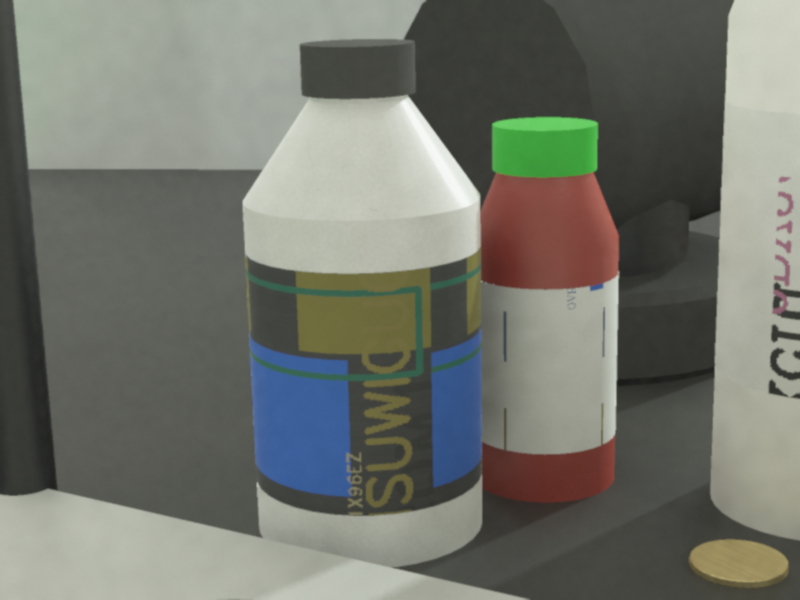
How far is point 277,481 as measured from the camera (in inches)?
14.24

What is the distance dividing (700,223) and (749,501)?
0.43 meters

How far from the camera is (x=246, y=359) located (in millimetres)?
542

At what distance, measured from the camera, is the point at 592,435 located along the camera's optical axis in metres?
0.40

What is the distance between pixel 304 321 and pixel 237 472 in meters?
0.10

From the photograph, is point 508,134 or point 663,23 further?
point 663,23

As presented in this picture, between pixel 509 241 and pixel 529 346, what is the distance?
3.0 centimetres

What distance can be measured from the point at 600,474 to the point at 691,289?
0.12 meters

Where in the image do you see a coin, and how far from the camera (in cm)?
[739,563], 35.0 cm

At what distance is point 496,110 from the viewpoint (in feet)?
1.63

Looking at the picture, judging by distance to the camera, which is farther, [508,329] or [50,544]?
[508,329]

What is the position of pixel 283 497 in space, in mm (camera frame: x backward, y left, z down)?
(-361, 31, 52)

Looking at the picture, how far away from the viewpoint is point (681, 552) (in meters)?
0.36

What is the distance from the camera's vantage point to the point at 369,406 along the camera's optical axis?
0.34m

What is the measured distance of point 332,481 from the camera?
351mm

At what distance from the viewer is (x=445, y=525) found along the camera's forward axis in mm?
361

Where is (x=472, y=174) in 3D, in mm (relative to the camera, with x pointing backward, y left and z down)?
(-513, -27, -47)

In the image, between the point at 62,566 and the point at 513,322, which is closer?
the point at 62,566
